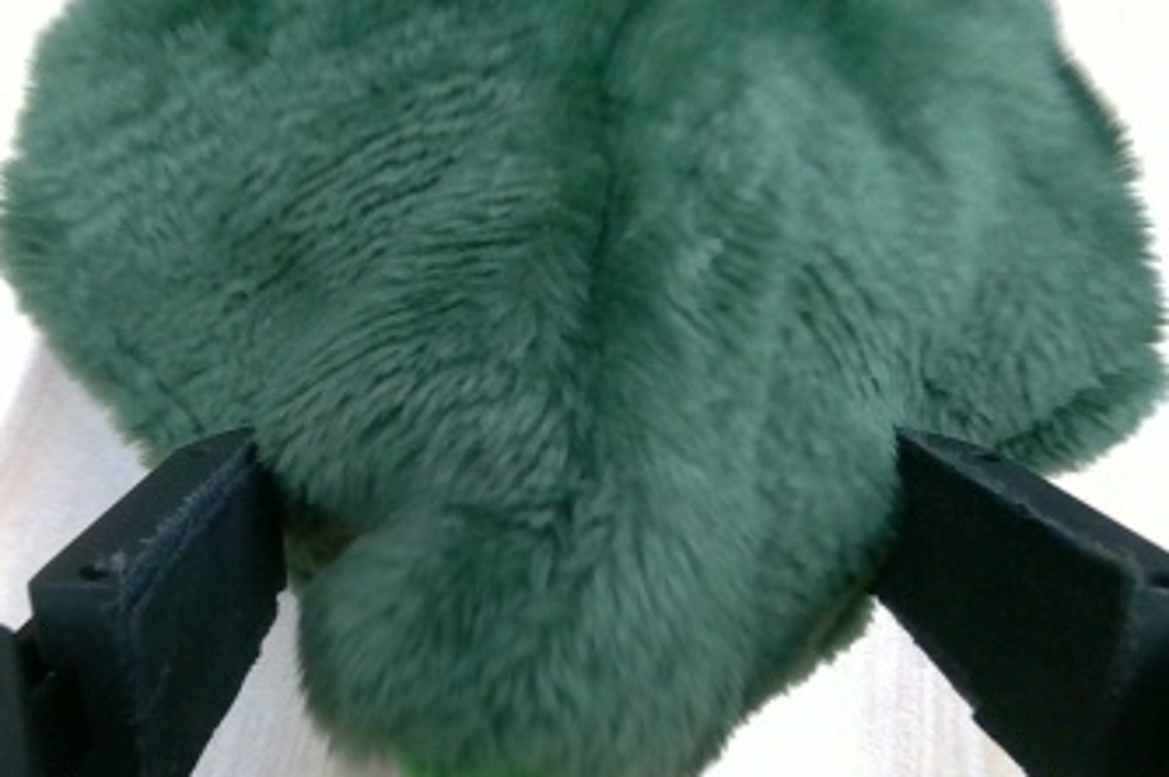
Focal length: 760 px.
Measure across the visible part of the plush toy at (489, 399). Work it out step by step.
Real size ≈ 12.6 cm
Edges: (103, 399), (1156, 399)
Size in pixels = 1156 - 103 = 1053 px
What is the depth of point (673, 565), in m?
0.073
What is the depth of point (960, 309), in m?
0.086
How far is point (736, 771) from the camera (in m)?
0.132
